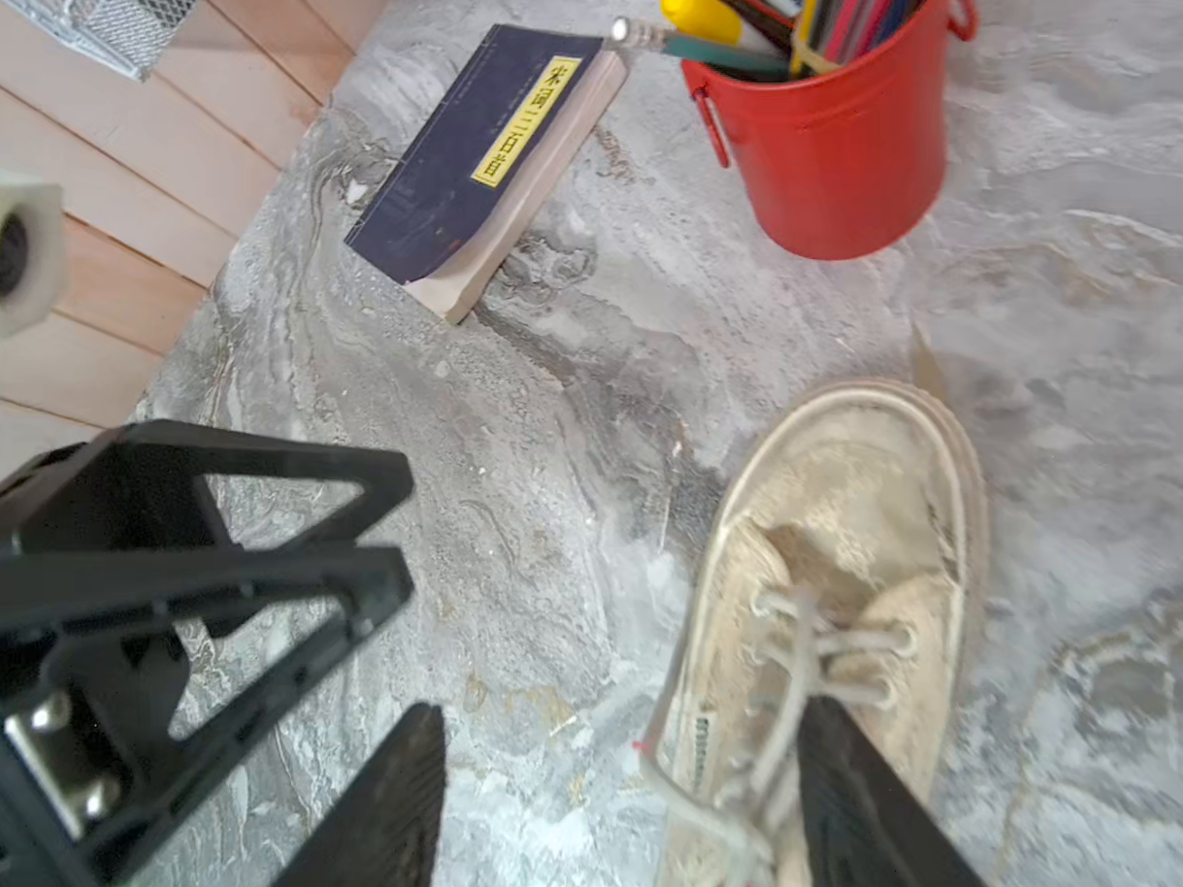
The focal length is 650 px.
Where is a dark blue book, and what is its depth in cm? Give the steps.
Position in the image: (492, 118)
Edge pixels: (386, 273), (554, 33)
Span in pixels = √((554 − 386)² + (273 − 33)²) = 293 px
True span ≈ 18.8 cm
Distance from the camera = focal length × true span ÷ span in pixels = 650 × 18.8 ÷ 293 = 41.7 cm
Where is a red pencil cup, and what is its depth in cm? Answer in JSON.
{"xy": [841, 139], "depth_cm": 24.2}
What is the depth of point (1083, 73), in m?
0.297
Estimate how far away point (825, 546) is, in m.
0.226
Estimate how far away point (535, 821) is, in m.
0.283
